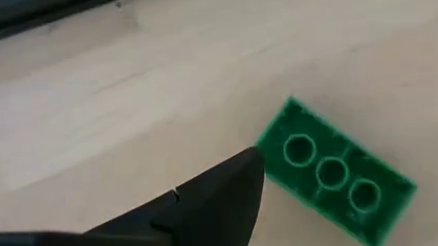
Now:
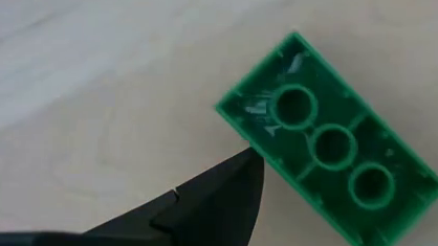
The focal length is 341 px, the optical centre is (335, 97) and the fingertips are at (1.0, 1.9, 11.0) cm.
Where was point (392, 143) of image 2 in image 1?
[373, 163]
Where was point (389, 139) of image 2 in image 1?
[370, 161]
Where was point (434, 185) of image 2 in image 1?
[409, 187]
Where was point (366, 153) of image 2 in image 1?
[356, 173]
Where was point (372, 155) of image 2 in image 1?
[360, 174]
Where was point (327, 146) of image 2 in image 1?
[328, 173]
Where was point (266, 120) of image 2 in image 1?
[282, 162]
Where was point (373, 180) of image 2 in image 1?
[367, 193]
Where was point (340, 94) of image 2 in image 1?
[330, 136]
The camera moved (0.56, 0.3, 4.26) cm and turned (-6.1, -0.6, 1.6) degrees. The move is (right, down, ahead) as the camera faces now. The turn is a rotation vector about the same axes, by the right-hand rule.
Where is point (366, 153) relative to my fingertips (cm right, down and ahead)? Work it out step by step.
Match in image 1: (356, 173)
Lens distortion: too large to triangulate
Depth by eye ≈ 10.9 cm
Right of the camera = (x - centre x) · depth / focal length = (366 - 335) · 10.9 / 341 = 1.0 cm
Down from the camera = (y - centre y) · depth / focal length = (153 - 97) · 10.9 / 341 = 1.8 cm
Offset = (right, down, depth) - fingertips = (1.0, 1.8, 10.9) - (1.0, 1.9, 11.0) = (0.0, -0.1, -0.1) cm
If I closed now, would that point be between the fingertips? yes
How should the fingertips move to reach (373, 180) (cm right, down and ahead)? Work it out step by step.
Match in image 1: (367, 193)
Lens distortion: too large to triangulate
Depth by eye ≈ 10.7 cm
Right of the camera = (x - centre x) · depth / focal length = (373 - 335) · 10.7 / 341 = 1.2 cm
Down from the camera = (y - centre y) · depth / focal length = (180 - 97) · 10.7 / 341 = 2.6 cm
Offset = (right, down, depth) - fingertips = (1.2, 2.6, 10.7) - (1.0, 1.9, 11.0) = (0.2, 0.7, -0.3) cm
If I closed now, would that point be between the fingertips? yes
